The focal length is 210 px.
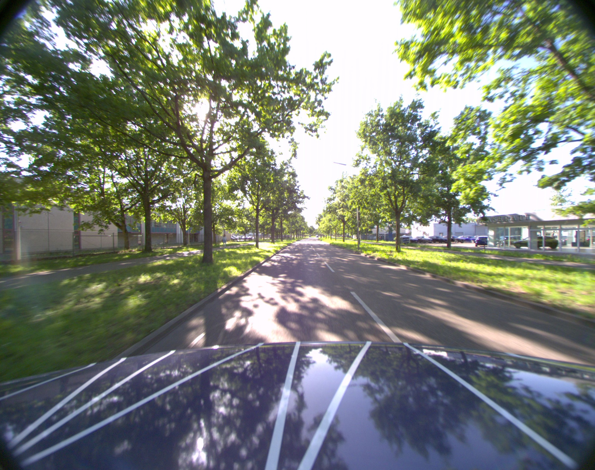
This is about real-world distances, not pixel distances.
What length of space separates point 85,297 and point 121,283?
1.62 metres

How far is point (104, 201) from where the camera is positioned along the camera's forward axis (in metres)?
18.2

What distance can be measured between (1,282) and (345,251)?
20.5 meters

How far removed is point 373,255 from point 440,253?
5699mm

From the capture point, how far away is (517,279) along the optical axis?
7147 mm

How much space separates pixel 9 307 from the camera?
4.63m

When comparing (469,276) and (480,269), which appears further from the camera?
(480,269)

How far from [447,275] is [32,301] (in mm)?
12193

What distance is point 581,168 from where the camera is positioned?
6.32 meters

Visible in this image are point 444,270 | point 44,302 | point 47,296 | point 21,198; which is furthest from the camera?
point 21,198

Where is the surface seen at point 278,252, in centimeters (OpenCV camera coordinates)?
(-194, 143, 2026)

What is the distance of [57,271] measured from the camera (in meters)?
8.90

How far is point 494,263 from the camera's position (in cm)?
1052

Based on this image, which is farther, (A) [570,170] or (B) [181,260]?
(B) [181,260]

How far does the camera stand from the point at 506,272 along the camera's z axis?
8.19 m

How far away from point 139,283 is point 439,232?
64.1 meters

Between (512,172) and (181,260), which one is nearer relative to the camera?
(512,172)

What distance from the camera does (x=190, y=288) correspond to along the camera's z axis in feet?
20.5

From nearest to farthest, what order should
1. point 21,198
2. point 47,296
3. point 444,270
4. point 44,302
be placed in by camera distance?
point 44,302 < point 47,296 < point 444,270 < point 21,198

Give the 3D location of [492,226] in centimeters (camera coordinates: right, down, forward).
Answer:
(2757, -150, 2968)

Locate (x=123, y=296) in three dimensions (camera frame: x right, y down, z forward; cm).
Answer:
(-479, 160, 570)

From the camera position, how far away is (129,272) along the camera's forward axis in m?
8.89

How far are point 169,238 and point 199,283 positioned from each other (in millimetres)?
55112
